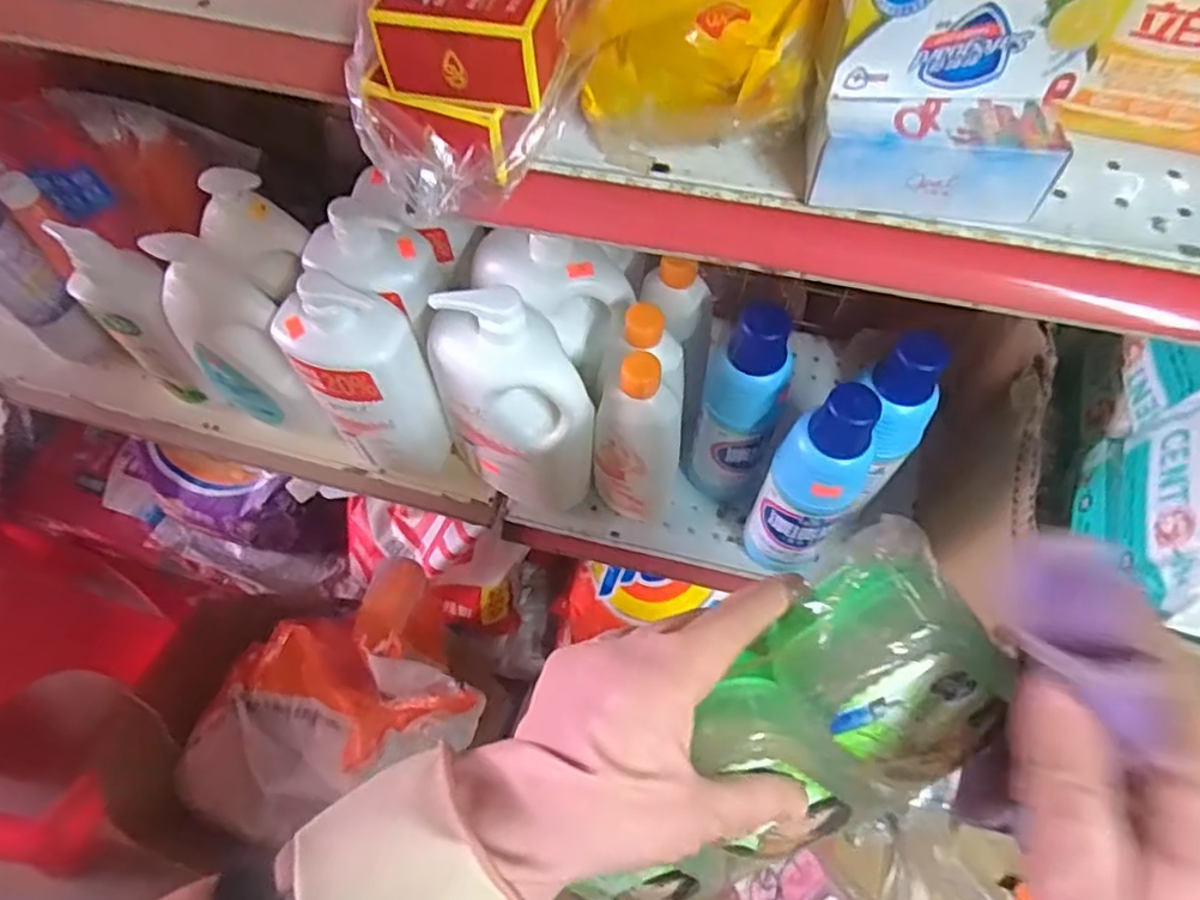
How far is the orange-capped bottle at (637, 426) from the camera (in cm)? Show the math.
Edges: (644, 350), (631, 519)
Real span ≈ 14.6 cm
Span in the image = sqrt((644 - 631)^2 + (519 - 350)^2) = 169 px
Focal length ≈ 700 px
Distance from the camera = focal length * real span / span in the image = 700 * 14.6 / 169 = 60.5 cm
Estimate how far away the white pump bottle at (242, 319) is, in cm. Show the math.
Edges: (162, 233), (315, 436)
Real span ≈ 23.4 cm
Span in the image = sqrt((315 - 162)^2 + (436 - 233)^2) = 254 px
Distance from the camera = focal length * real span / span in the image = 700 * 23.4 / 254 = 64.5 cm
